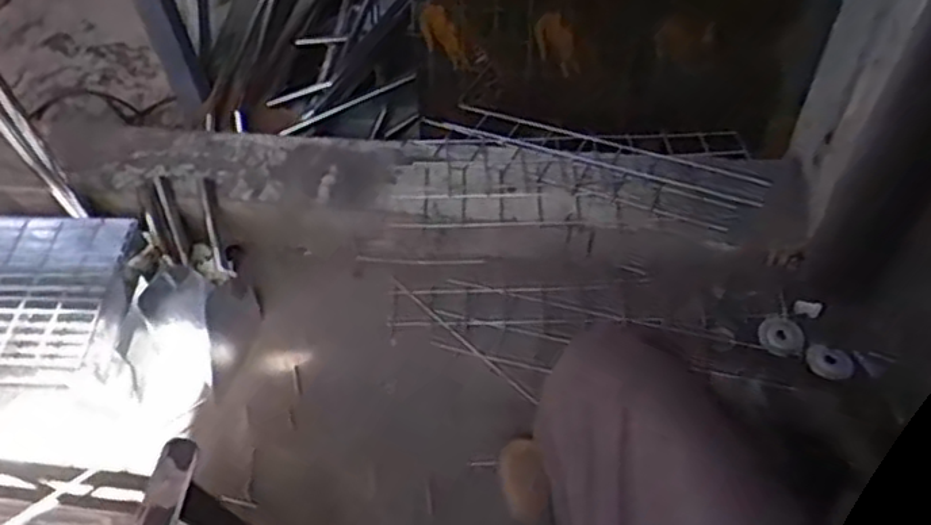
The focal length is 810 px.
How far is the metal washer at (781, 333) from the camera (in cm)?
110.8
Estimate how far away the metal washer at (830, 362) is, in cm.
107.5
